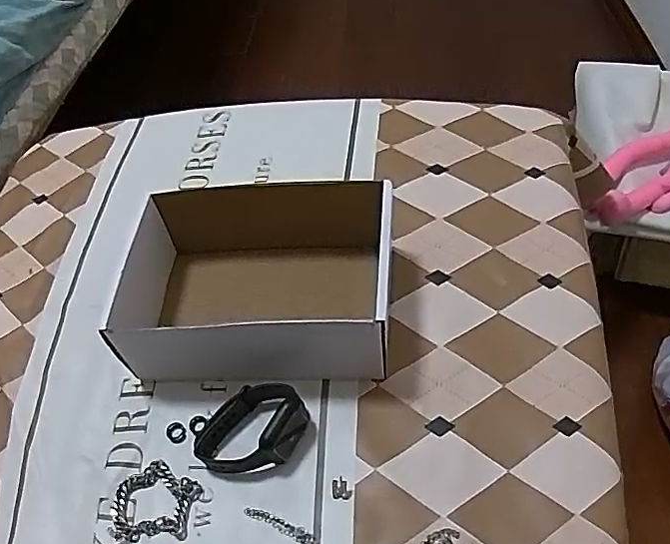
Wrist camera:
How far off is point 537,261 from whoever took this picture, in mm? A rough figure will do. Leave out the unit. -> 460
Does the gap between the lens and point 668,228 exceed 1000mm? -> No.
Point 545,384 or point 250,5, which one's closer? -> point 545,384
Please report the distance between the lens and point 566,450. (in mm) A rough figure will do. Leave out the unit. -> 362
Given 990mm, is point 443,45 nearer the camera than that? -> No.
